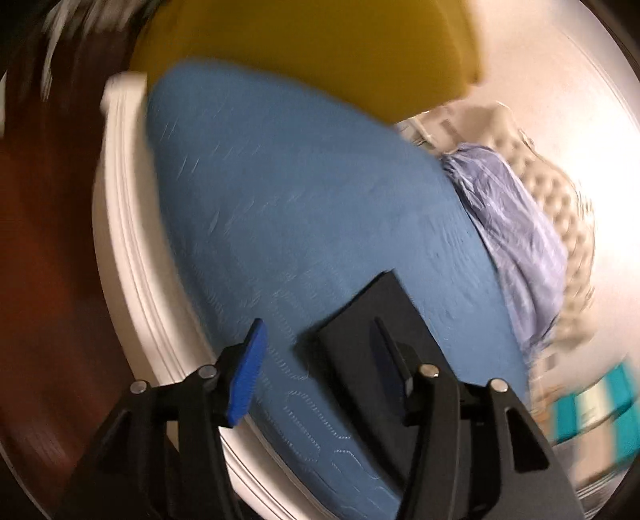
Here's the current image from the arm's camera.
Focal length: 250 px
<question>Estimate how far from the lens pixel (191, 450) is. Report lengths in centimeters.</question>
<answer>It's roughly 4.5 centimeters from the lens.</answer>
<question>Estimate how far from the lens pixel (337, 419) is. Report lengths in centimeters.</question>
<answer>It's roughly 17.4 centimeters from the lens.</answer>
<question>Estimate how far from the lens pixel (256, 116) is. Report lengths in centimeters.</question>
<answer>It's roughly 26.6 centimeters from the lens.</answer>
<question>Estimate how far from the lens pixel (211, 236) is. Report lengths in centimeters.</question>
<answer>It's roughly 18.2 centimeters from the lens.</answer>
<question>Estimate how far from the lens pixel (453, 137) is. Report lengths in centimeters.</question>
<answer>It's roughly 165.3 centimeters from the lens.</answer>
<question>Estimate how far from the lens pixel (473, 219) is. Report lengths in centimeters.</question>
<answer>It's roughly 118.4 centimeters from the lens.</answer>
